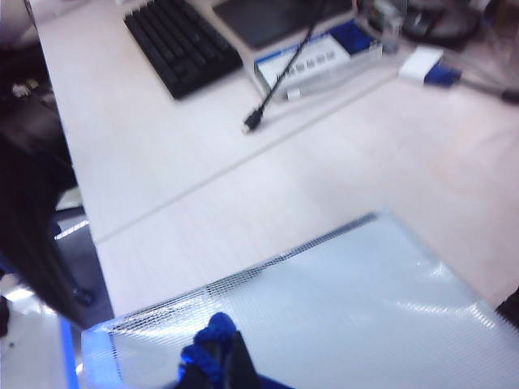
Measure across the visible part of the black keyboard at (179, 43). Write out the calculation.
Actual span ≈ 13.4 cm
Edges: (151, 62), (209, 23)
Apparent span = √((209 - 151)² + (62 - 23)²) = 70 px
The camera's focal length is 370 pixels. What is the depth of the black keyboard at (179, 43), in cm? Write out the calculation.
Depth = focal length × actual span / apparent span = 370 × 13.4 / 70 = 70.8 cm
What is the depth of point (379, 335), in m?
0.34
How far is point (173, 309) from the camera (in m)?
0.39
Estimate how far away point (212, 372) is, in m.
0.08
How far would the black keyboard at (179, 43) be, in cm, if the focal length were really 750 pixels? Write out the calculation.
Depth = focal length × actual span / apparent span = 750 × 13.4 / 70 = 143.6 cm
